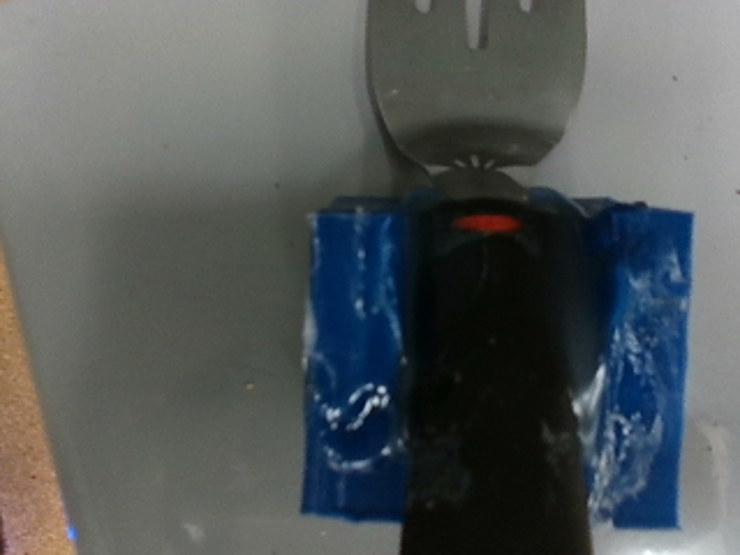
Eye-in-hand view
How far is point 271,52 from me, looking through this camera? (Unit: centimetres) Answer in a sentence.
The depth of point 271,52 is 14 cm.
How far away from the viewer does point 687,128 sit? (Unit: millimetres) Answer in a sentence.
In camera coordinates, point 687,128 has a depth of 138 mm.
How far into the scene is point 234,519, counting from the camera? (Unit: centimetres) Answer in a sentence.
The estimated depth of point 234,519 from the camera is 13 cm.
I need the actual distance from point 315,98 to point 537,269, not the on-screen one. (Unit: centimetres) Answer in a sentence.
The vector from point 315,98 to point 537,269 has a length of 7 cm.
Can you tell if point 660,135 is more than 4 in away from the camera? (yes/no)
yes
